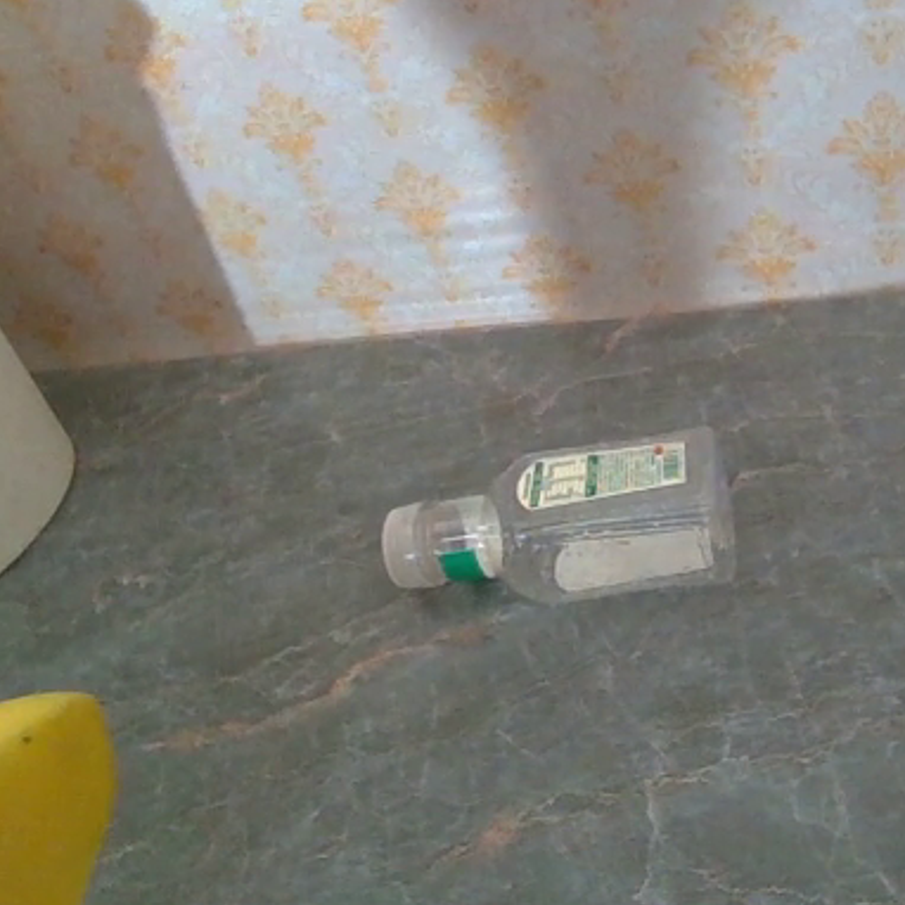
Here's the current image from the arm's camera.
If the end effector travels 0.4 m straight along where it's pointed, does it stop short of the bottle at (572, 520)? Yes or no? no
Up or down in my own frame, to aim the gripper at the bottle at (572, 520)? down
